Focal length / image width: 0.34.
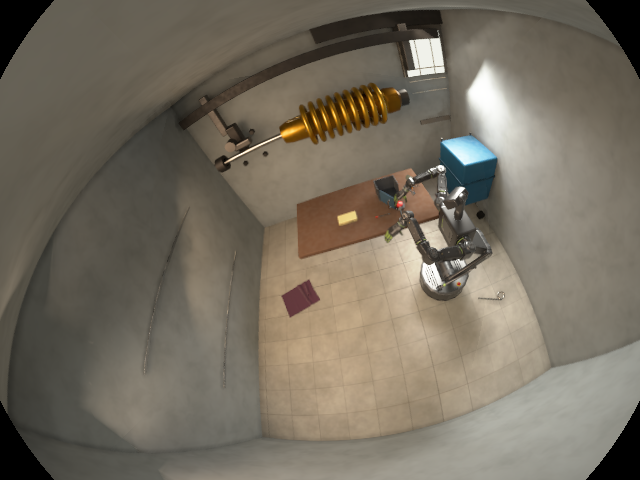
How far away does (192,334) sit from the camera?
59.19 inches

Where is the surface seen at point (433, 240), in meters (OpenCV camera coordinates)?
(1.377, 0.006, 2.372)

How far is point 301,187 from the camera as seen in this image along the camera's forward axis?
299.8 centimetres

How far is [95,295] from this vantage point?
0.783 m

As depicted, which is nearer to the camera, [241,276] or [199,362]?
[199,362]

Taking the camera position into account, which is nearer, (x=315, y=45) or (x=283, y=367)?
(x=315, y=45)

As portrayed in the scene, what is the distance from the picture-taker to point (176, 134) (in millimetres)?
1850

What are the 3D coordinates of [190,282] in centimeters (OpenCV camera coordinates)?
(-117.7, 38.6, 169.4)

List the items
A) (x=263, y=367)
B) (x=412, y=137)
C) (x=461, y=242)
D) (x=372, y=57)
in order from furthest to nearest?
(x=412, y=137), (x=263, y=367), (x=372, y=57), (x=461, y=242)

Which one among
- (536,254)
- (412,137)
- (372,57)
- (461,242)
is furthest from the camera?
(412,137)

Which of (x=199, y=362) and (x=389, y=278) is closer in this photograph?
(x=199, y=362)

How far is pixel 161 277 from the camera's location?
1.389 m

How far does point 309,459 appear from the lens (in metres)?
1.002

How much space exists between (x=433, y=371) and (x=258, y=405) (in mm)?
1896

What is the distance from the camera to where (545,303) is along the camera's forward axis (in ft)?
3.958

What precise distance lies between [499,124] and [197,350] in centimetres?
345.0

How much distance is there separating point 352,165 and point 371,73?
1.262 m

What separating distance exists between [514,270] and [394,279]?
1495 millimetres

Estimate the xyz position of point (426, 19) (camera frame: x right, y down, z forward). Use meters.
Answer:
(1.105, -2.288, 1.185)

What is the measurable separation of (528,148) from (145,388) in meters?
3.436

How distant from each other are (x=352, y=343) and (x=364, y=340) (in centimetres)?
12.9

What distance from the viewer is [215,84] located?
1709 mm

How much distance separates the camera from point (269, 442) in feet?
4.723
